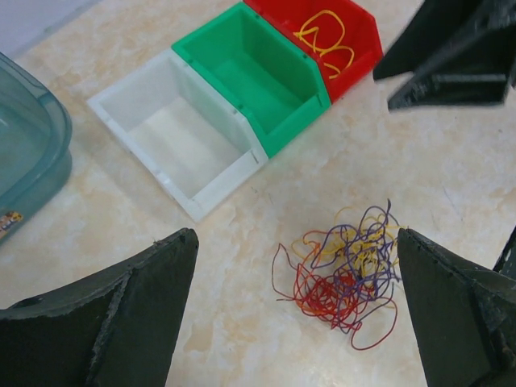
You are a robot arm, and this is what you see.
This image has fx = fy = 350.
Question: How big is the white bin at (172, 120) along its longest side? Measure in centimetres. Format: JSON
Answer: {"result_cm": 18}

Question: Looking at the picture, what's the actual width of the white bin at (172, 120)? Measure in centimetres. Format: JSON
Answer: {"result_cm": 12}

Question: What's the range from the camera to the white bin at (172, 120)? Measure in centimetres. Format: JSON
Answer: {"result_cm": 48}

